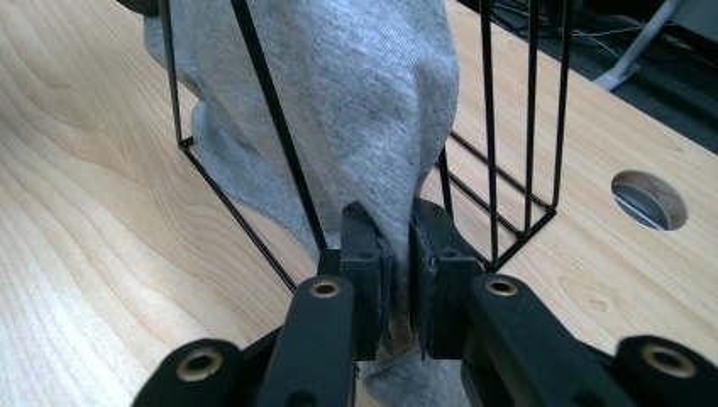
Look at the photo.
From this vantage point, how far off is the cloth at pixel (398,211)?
91 mm
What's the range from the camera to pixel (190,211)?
215 mm
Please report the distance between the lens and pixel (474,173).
248 mm
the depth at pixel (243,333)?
181 mm
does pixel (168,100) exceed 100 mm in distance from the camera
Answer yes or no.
yes
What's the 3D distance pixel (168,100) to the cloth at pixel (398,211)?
238 mm
